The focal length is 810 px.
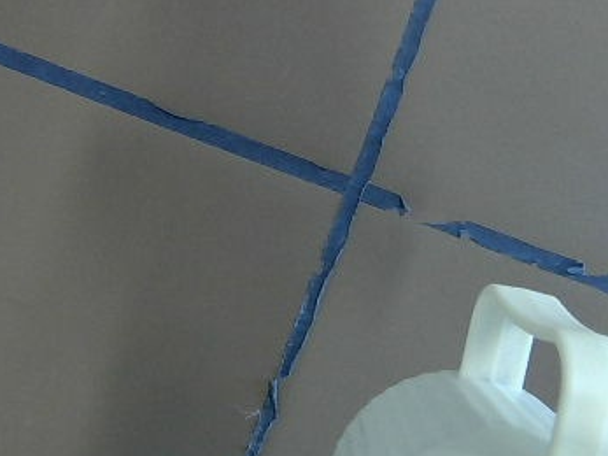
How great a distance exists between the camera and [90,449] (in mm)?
418

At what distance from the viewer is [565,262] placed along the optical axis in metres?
0.42

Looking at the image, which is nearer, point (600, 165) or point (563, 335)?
point (563, 335)

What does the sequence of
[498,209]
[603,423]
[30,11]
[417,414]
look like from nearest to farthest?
[603,423]
[417,414]
[30,11]
[498,209]

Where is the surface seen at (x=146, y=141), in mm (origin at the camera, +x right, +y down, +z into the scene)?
(-78, -43, 402)

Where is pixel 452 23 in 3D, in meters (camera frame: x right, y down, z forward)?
(0.074, -0.102, 0.405)

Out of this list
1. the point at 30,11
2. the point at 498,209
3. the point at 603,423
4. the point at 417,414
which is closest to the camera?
the point at 603,423

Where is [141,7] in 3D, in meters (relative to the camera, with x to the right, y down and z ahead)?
(-0.080, -0.108, 0.394)

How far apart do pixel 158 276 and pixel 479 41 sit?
0.653 feet

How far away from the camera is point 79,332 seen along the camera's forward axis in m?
0.41

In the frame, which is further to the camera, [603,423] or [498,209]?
[498,209]

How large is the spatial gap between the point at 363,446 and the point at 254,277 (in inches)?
7.69

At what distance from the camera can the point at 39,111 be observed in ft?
1.30

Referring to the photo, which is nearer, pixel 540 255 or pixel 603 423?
pixel 603 423

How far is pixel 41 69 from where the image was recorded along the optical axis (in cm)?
39.4

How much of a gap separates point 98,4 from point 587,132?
252mm

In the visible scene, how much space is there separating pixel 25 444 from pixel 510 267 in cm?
26.4

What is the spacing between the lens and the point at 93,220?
40.5cm

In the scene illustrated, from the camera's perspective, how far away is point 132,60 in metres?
0.40

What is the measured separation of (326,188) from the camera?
41.1cm

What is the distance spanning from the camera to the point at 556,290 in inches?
16.70

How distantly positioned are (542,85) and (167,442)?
0.26 metres

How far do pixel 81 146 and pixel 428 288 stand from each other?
189 mm
